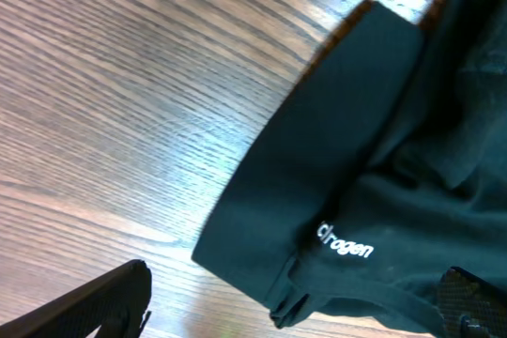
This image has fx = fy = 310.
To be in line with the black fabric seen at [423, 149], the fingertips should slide 6 centimetres to the right.
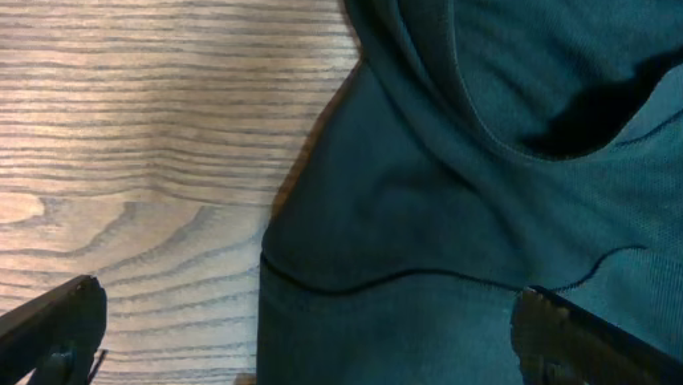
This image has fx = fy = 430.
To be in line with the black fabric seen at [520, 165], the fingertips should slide 7 centimetres to the right.
